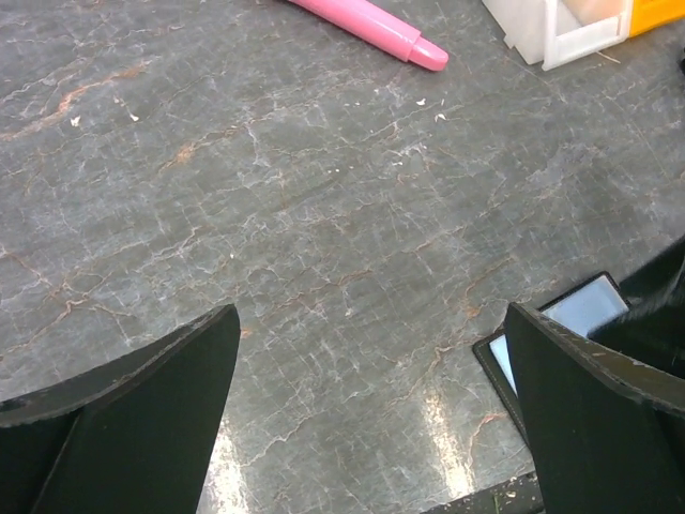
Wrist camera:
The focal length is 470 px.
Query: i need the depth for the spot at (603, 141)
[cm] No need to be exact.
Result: 47 cm
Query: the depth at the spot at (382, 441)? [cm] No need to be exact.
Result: 35 cm
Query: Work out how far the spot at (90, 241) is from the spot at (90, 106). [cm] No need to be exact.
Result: 13 cm
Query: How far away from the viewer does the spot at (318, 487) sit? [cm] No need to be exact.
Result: 34 cm
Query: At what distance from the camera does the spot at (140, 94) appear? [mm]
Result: 432 mm
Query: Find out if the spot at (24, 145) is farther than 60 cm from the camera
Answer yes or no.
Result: no
